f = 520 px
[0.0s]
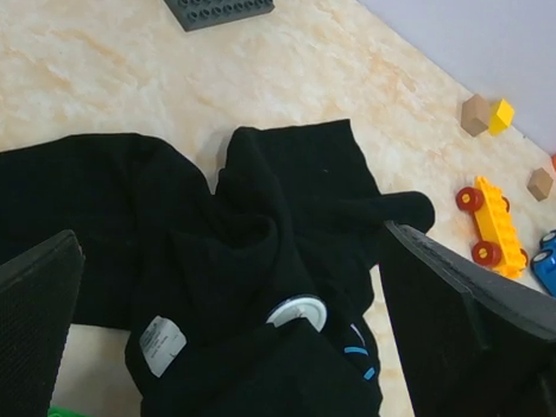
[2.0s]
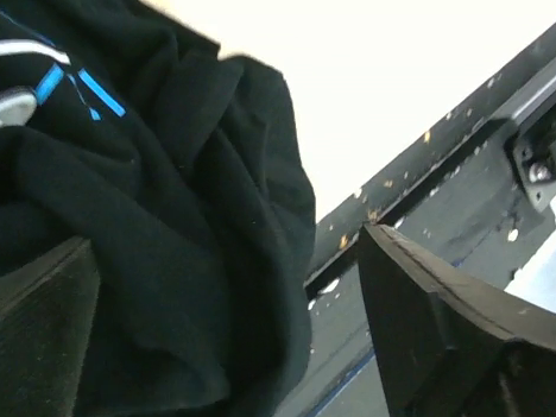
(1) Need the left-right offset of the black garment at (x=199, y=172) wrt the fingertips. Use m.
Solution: left: 0.015 meters
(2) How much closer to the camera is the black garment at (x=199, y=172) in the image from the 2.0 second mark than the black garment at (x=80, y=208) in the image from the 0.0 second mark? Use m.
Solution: 0.130 meters
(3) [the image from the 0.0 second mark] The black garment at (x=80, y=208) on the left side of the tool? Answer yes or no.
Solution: yes
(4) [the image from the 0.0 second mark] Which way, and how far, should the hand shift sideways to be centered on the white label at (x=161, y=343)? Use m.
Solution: left: 0.044 meters
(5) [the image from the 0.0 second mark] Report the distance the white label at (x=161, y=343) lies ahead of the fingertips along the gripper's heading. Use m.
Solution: 0.037 meters
